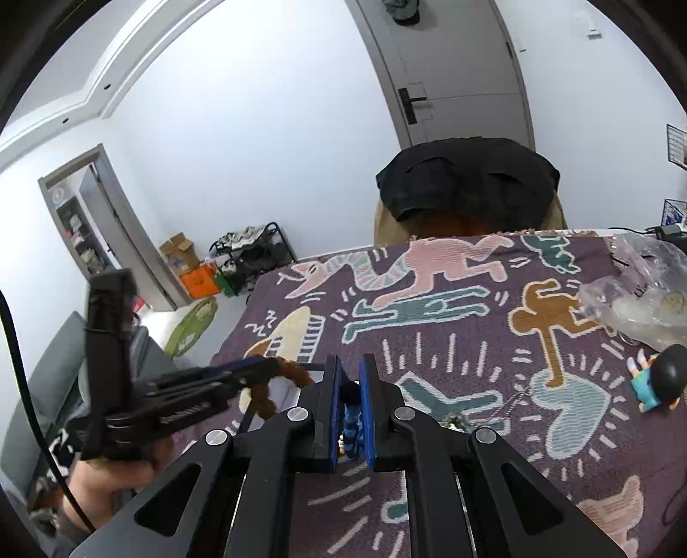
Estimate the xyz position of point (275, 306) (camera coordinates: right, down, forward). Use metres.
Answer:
(-0.148, 0.023, 0.528)

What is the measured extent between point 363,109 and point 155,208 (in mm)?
2116

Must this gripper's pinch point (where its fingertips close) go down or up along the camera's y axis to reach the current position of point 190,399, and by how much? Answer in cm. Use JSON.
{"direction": "down", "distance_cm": 2.2}

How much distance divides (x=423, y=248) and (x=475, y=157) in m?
0.321

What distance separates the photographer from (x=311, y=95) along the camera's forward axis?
127.7 centimetres

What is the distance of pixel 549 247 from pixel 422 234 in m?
0.337

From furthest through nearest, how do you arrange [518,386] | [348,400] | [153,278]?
1. [153,278]
2. [518,386]
3. [348,400]

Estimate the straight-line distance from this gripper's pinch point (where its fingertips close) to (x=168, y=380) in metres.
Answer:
0.171

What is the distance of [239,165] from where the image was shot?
1.648 m

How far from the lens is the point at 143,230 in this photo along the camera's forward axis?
2007mm

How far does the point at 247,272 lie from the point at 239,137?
3.512 feet

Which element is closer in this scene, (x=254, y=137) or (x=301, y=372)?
(x=301, y=372)

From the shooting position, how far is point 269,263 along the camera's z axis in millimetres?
1958

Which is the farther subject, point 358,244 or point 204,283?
point 204,283

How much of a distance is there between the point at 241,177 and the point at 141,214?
141.1 centimetres

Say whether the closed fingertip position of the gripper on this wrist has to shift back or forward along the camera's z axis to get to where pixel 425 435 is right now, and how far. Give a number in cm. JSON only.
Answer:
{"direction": "back", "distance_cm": 6.2}

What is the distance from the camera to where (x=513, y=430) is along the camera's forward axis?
8.26 inches

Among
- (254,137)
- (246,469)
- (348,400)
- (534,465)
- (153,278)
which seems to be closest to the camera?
(246,469)

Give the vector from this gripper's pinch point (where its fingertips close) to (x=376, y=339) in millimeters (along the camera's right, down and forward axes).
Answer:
(40, 27, 249)

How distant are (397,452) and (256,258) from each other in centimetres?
204.9

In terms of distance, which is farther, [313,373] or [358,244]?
[358,244]

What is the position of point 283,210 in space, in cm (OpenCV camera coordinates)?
(-47.6, -62.8, 185.7)

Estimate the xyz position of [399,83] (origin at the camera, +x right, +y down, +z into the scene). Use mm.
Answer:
(297, -1219, 1138)

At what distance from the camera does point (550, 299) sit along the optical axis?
12.18 inches

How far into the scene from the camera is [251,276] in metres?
2.090

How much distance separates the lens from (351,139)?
1.440m

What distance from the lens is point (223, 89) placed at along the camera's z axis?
1258mm
